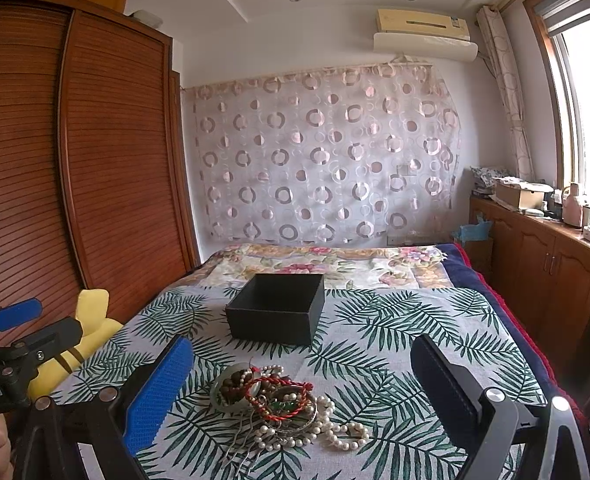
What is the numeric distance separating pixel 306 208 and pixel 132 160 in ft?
4.856

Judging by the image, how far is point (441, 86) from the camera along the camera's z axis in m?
1.743

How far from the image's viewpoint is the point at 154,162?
3.993ft

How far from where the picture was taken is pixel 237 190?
233.0 centimetres

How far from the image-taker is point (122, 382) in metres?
0.295

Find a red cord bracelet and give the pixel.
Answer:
(278, 390)

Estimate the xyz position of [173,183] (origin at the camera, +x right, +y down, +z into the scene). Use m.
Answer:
(-0.675, -0.326, 1.381)

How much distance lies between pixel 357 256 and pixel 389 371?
1180mm

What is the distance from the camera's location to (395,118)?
1915 millimetres

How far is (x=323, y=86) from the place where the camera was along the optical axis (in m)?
1.955

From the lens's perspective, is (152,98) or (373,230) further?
(373,230)

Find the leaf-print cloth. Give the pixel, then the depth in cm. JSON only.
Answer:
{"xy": [391, 449], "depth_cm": 18.7}

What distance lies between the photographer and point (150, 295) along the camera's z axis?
116.2 centimetres

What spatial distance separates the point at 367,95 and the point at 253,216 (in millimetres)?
1426

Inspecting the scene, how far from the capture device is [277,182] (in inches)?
88.57

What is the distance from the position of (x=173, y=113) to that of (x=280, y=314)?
147.0 centimetres

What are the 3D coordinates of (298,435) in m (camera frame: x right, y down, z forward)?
(0.003, 0.193, 0.217)

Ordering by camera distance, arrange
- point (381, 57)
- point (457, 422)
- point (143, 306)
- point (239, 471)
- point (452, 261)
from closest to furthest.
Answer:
1. point (457, 422)
2. point (239, 471)
3. point (143, 306)
4. point (452, 261)
5. point (381, 57)

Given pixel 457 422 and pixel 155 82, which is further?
pixel 155 82
